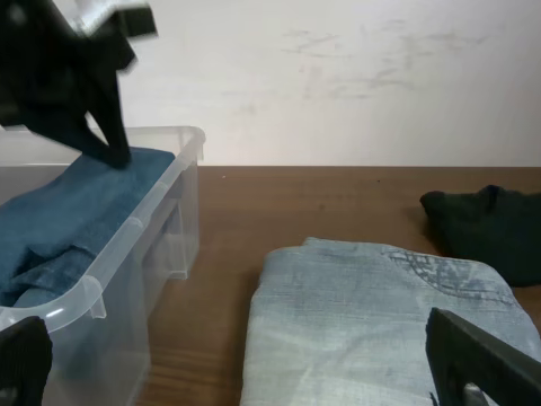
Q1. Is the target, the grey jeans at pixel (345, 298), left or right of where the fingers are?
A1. right

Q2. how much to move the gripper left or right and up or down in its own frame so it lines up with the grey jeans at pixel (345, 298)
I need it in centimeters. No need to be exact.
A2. right: 9 centimeters, down: 11 centimeters

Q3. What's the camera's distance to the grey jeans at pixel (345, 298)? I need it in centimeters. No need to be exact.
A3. roughly 27 centimeters

